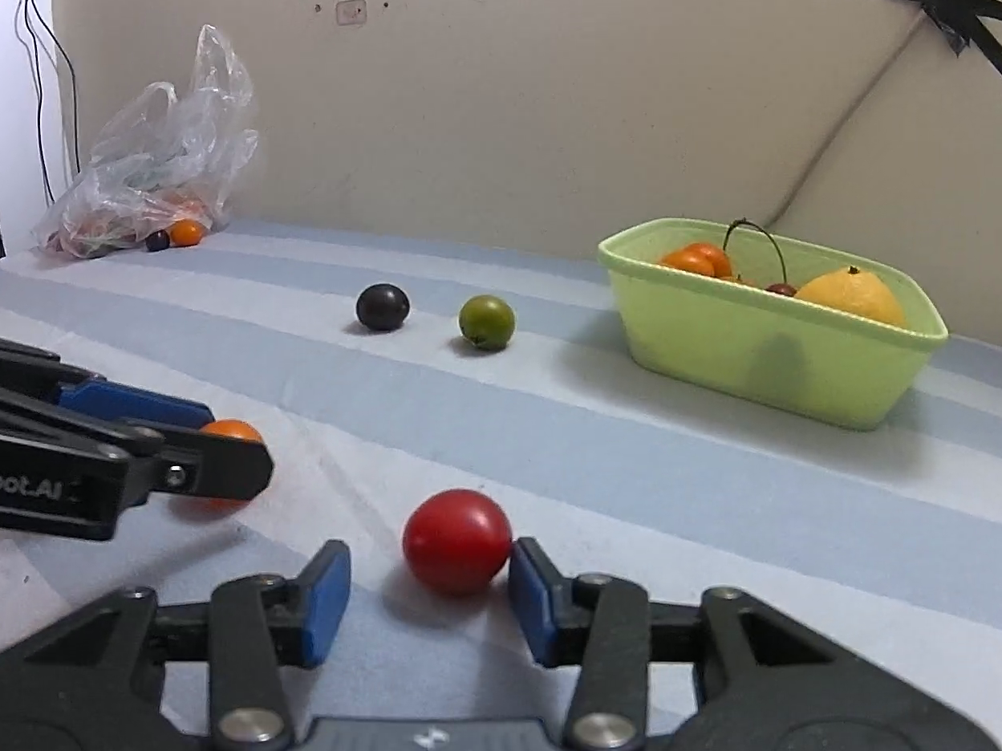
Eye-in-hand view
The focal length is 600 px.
Question: Hit the light green basket located at (831, 366) from its left side, as seen in the image: would it move toward the picture's middle?
Answer: no

Question: Measured horizontally, which side edge of the photo is a longer distance from the yellow lemon: left or right?
Answer: left

Question: In a camera frame with z pointing forward, is the z-offset from the yellow lemon to the dark round fruit located at (381, 308) negative or positive?
Answer: positive

Question: For a viewer looking at a mirror reflection of this photo, which item sits on the right-hand side, the dark round fruit located at (381, 308) or the yellow lemon?
Answer: the dark round fruit

